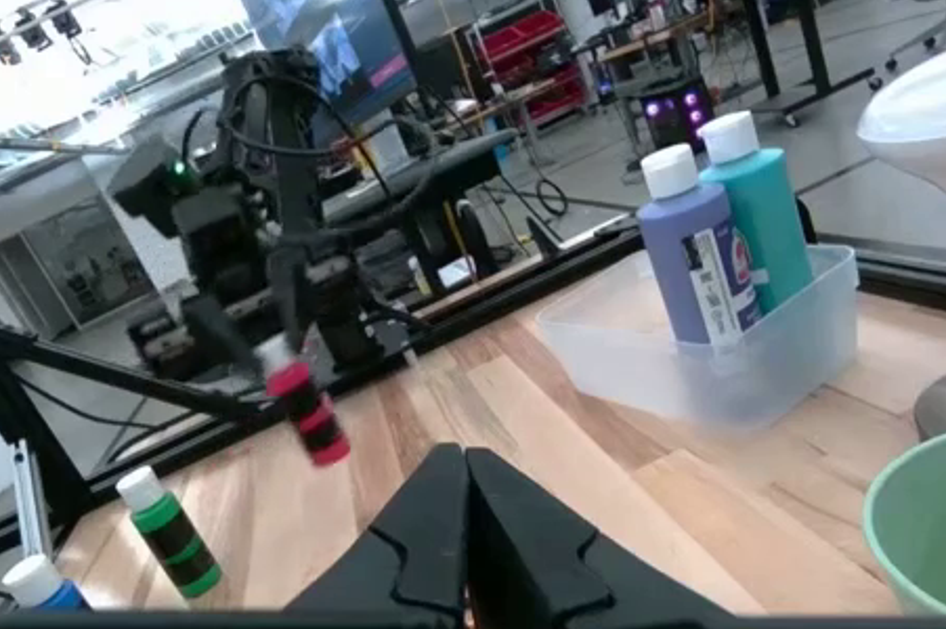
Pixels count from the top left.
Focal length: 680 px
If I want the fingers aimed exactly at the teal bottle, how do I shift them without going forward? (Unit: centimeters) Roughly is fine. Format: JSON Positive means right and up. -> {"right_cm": 19, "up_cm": 2}
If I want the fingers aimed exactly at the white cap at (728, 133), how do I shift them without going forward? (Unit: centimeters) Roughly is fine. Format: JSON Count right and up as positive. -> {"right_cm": 18, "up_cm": 4}
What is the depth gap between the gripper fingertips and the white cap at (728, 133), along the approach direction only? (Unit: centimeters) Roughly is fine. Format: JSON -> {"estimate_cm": 32}
